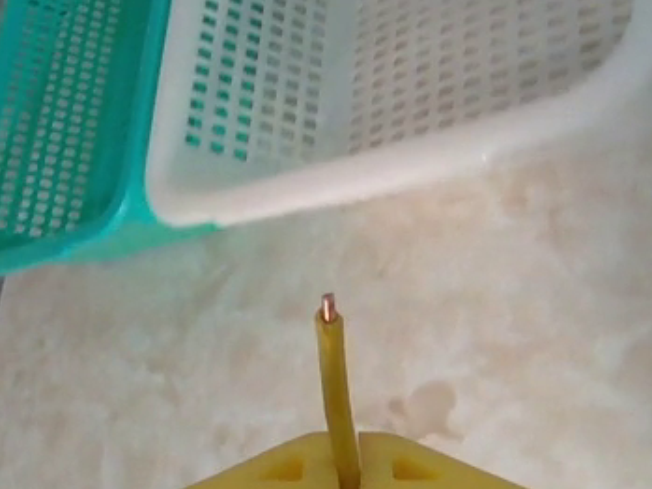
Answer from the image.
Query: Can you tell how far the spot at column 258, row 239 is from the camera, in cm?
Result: Around 47.0 centimeters.
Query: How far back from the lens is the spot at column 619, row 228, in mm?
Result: 305 millimeters, roughly.
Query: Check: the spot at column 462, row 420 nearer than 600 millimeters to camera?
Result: yes
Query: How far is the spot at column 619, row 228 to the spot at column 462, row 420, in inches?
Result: approx 4.3 inches
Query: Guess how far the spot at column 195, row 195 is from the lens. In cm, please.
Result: It's about 34.9 centimeters away.
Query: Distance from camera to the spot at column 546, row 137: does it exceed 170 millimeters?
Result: yes
